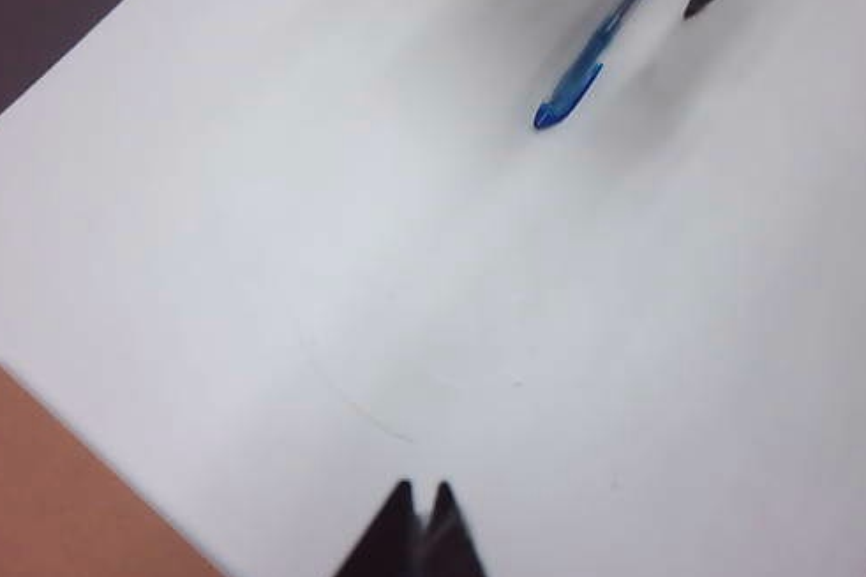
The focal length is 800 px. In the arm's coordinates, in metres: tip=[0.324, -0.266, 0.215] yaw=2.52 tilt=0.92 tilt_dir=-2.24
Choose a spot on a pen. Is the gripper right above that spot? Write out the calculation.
Pen: pixel (591, 60)
Where the gripper would land: (422, 535)
Offset right in the image ≈ 0.073 m
Offset up in the image ≈ 0.228 m
Image right, in the arm's axes = (cos(yaw), sin(yaw)) = (cos(2.52), sin(2.52)) = (-0.813, 0.582)
Image up, in the arm's axes = (-sin(yaw), cos(yaw)) = (-0.582, -0.813)
Move = offset right * image right + offset up * image up = 0.073 * (-0.813, 0.582) + 0.228 * (-0.582, -0.813) = (-0.192, -0.143) m
New position = tip + move = (0.324, -0.266) + (-0.192, -0.143) = (0.132, -0.409) m
Distance to move = sqrt((-0.192)^2 + (-0.143)^2) = 0.239 m
Lined up (within 0.02 m)? 0.239 >= 0.02, so no
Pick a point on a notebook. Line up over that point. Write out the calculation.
Notebook: pixel (25, 510)
Where the gripper would land: (422, 535)
Offset right in the image ≈ -0.155 m
Offset up in the image ≈ 0.005 m
Image right, in the arm's axes = (cos(yaw), sin(yaw)) = (cos(2.52), sin(2.52)) = (-0.813, 0.582)
Image up, in the arm's axes = (-sin(yaw), cos(yaw)) = (-0.582, -0.813)
Move = offset right * image right + offset up * image up = -0.155 * (-0.813, 0.582) + 0.005 * (-0.582, -0.813) = (0.123, -0.094) m
New position = tip + move = (0.324, -0.266) + (0.123, -0.094) = (0.447, -0.360) m
Distance to move = sqrt(0.123^2 + (-0.094)^2) = 0.155 m
Lined up already (within 0.02 m)? 0.155 >= 0.02, so no
